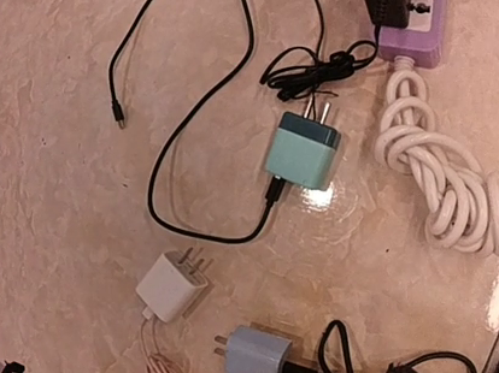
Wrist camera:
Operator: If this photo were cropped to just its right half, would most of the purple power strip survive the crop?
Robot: Yes.
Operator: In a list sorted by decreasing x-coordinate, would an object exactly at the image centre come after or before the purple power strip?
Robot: After.
